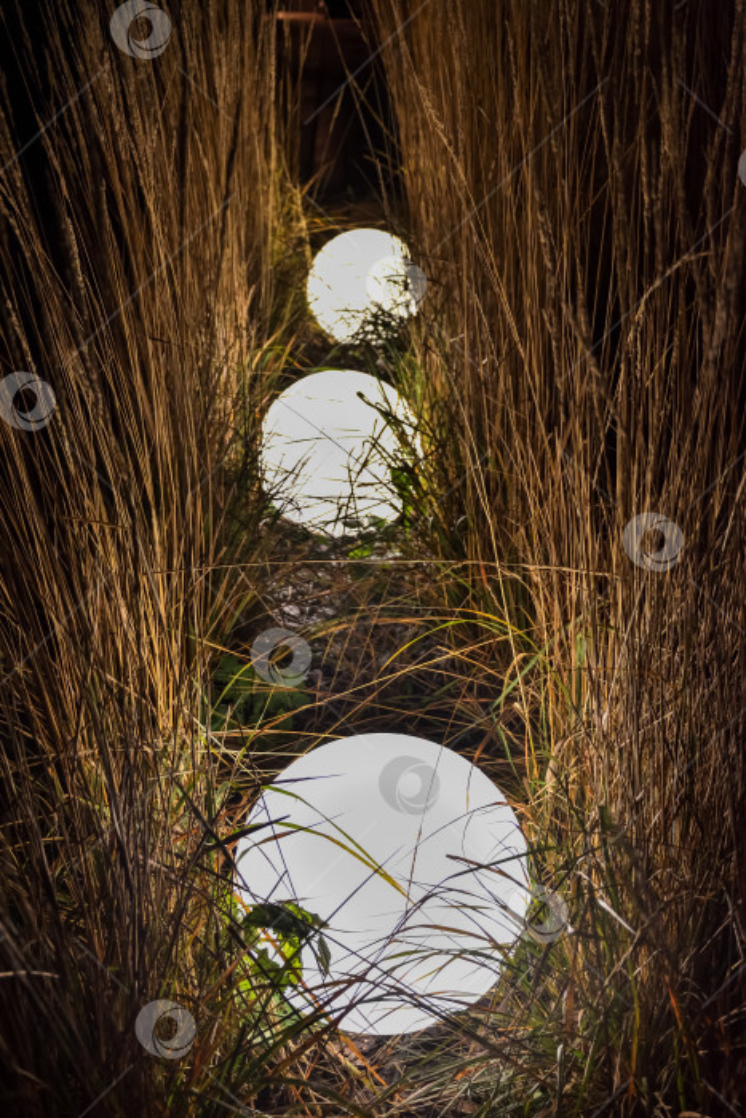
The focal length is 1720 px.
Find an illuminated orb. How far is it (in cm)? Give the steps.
Position in the image: (390, 877)
Opposite edges: (333, 743), (448, 1014)
Span in the image = √((448 − 333)² + (1014 − 743)²) = 294 px
True span ≈ 34.5 cm
Depth = focal length × true span / span in the image = 1720 × 34.5 / 294 = 201.8 cm
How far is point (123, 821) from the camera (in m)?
1.778
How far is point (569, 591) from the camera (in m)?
2.215
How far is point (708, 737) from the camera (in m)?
1.829
